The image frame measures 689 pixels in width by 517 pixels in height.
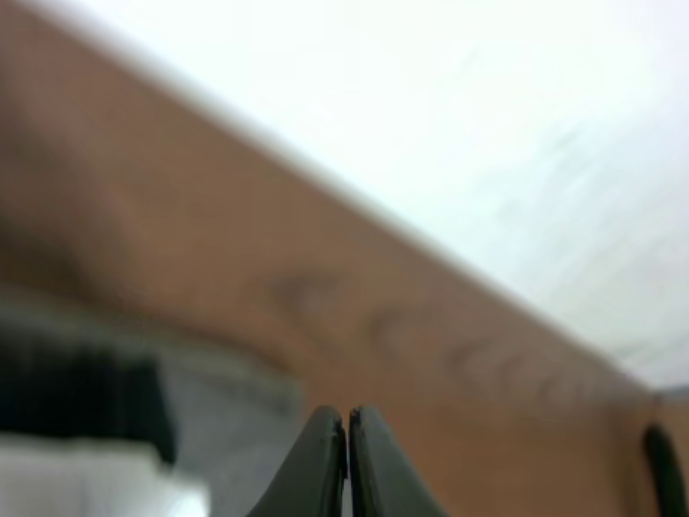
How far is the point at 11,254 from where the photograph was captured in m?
0.181

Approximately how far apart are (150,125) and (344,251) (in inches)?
6.00

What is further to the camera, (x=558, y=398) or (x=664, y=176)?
(x=558, y=398)

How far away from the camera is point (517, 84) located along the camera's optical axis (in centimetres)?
27.7

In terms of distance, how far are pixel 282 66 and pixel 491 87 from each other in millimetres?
121

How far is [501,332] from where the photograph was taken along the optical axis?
1.686ft

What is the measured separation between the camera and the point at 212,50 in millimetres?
256

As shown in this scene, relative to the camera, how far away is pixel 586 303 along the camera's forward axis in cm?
58.4

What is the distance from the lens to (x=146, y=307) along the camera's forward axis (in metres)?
0.216

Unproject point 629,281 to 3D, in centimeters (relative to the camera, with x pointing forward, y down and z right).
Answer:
(52.5, 2.5, 31.7)

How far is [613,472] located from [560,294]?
1.021 ft

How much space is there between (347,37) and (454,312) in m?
0.275

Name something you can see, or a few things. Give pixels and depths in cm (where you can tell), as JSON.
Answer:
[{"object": "brown bench", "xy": [316, 246], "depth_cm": 32.2}, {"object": "T-shirt", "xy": [37, 466]}]

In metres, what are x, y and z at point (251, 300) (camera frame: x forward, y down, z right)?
(0.264, 0.023, -0.051)

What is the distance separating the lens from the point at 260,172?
0.992 feet

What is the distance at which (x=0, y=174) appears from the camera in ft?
0.613

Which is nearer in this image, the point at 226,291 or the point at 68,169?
the point at 68,169

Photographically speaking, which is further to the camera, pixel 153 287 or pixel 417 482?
pixel 153 287
